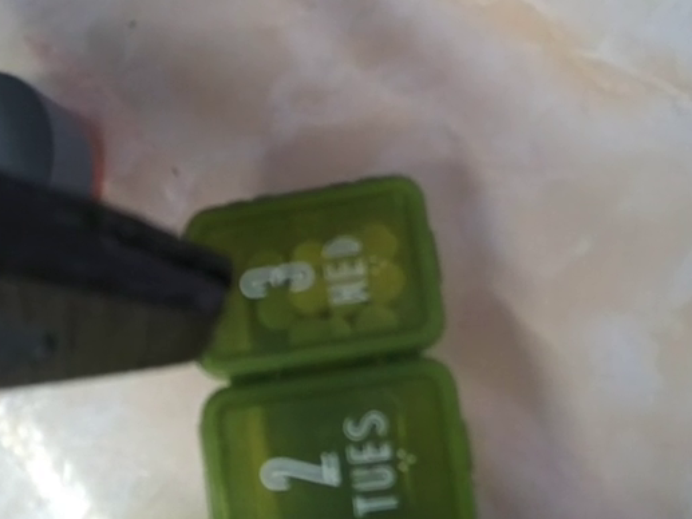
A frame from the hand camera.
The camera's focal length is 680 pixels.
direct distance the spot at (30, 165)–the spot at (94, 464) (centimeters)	6
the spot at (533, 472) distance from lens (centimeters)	12
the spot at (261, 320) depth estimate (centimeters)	11
